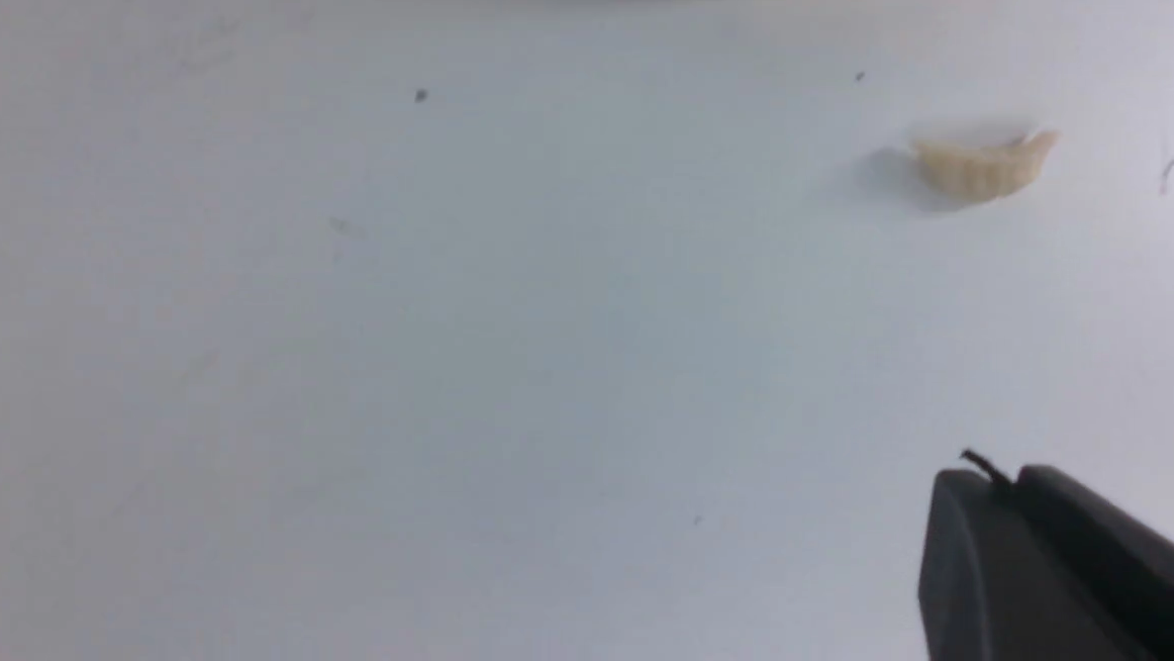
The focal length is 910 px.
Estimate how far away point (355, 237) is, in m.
0.347
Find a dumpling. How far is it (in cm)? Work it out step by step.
Position in the image: (979, 174)
Opposite edges: (924, 173), (1042, 164)
Size in the image = √((1042 - 924)² + (173 - 164)²) = 118 px
Actual size ≈ 5.0 cm
Distance = focal length × actual size / size in the image = 910 × 5.0 / 118 = 38.6 cm
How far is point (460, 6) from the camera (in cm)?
36.1
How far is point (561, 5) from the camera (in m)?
0.366
